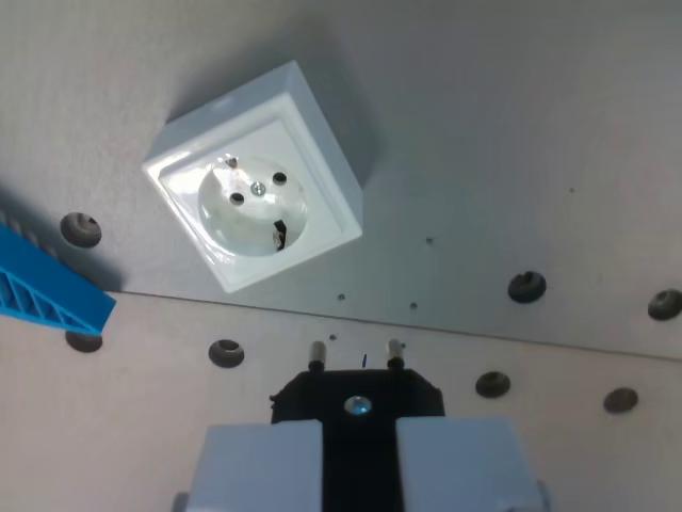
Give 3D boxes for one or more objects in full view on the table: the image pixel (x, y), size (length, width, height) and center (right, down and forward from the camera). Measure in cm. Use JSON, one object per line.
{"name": "white power socket", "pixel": [260, 182], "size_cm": [6.0, 6.0, 5.2], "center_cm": [-3.0, -3.3, 25.8]}

